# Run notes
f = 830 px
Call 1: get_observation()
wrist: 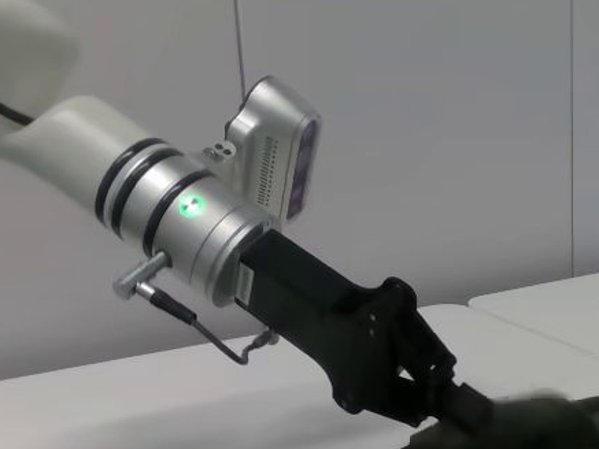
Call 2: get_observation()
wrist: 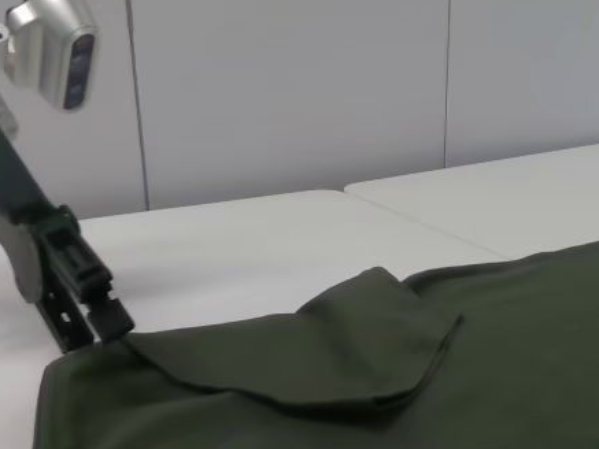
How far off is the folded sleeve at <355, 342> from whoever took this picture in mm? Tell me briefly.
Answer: Estimated at 528 millimeters.
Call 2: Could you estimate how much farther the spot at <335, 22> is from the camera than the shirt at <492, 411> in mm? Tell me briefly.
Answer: It's 537 millimeters deeper.
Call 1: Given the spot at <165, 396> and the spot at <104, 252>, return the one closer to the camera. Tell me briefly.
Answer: That would be the spot at <165, 396>.
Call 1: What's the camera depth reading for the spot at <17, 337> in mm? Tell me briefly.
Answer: About 815 millimeters from the camera.
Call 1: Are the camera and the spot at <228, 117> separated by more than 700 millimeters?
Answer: Yes
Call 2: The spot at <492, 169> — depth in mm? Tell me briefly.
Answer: Estimated at 1048 millimeters.
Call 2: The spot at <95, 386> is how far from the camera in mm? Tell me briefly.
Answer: Maybe 487 millimeters.
